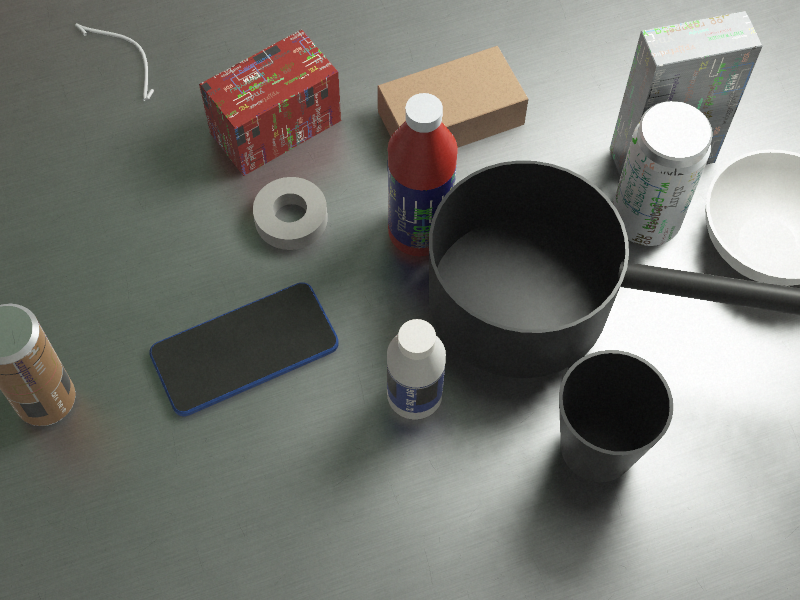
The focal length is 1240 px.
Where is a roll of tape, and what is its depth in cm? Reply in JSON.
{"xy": [290, 230], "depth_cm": 114.2}
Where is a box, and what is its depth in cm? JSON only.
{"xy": [689, 75], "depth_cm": 106.0}
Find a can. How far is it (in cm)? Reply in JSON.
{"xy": [32, 369], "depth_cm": 98.0}
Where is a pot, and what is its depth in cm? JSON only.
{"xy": [547, 270], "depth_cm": 114.1}
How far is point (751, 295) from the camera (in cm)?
100.7
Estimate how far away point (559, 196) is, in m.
1.12
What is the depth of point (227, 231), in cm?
116.4
